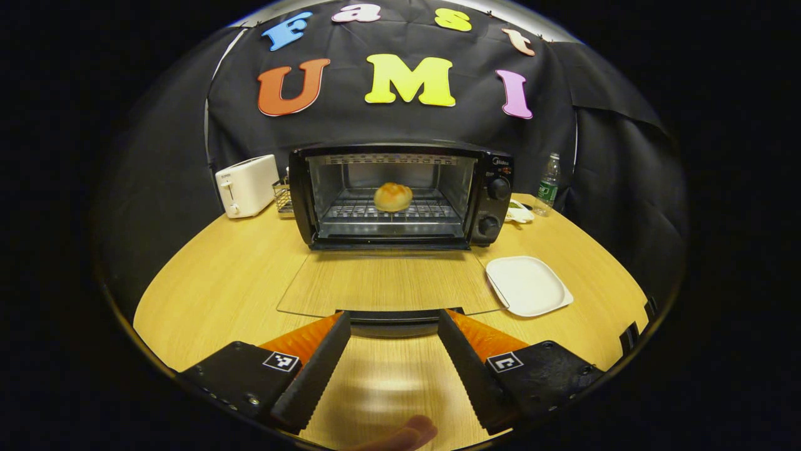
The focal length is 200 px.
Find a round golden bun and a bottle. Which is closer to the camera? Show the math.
Round golden bun: pixel (393, 195), depth ≈ 33.5 cm
Bottle: pixel (549, 183), depth ≈ 42.0 cm
Comparison: 33.5 < 42.0
Closer to the camera: round golden bun
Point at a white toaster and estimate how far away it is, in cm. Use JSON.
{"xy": [246, 179], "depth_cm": 38.1}
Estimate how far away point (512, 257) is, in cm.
30.9
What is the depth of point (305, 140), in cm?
59.7
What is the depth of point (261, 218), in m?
0.438
